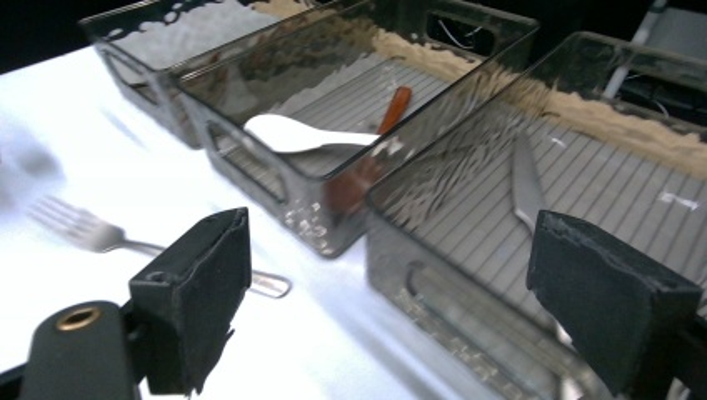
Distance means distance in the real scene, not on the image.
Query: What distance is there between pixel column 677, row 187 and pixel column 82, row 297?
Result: 42.6 cm
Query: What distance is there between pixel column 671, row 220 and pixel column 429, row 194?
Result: 17.5 cm
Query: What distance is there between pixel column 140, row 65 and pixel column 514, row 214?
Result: 30.3 cm
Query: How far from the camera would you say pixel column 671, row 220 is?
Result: 25.2 cm
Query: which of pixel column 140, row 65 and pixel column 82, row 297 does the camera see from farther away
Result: pixel column 140, row 65
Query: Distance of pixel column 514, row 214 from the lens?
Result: 25.8 cm
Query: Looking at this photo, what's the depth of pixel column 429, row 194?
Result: 23.6 cm
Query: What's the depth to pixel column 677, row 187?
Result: 27.3 cm
